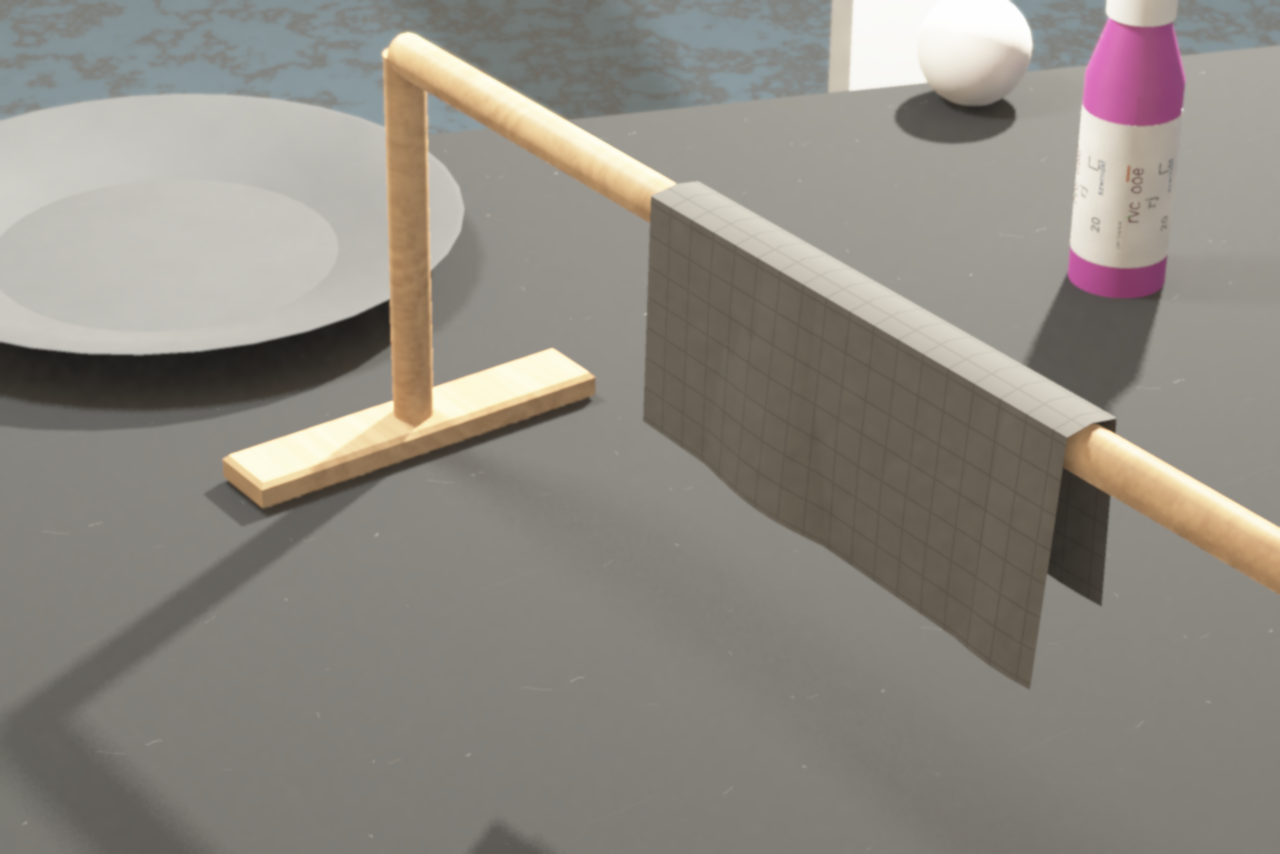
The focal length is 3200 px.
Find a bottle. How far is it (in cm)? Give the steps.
Position in the image: (1128, 152)
Edge pixels: (1079, 142), (1177, 152)
Size in pixels = sqrt((1177 - 1079)^2 + (152 - 142)^2) = 99 px
Actual size ≈ 4.2 cm
Distance from the camera = focal length * actual size / size in pixels = 3200 * 4.2 / 99 = 135.8 cm
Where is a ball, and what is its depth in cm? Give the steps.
Position in the image: (974, 50)
Edge pixels: (917, 53), (1030, 53)
Size in pixels = 1030 - 917 = 113 px
Actual size ≈ 5.5 cm
Distance from the camera = focal length * actual size / size in pixels = 3200 * 5.5 / 113 = 155.8 cm
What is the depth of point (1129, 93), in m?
1.371
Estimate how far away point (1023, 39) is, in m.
1.577
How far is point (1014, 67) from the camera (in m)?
1.575
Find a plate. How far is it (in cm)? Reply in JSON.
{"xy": [195, 222], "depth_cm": 146.5}
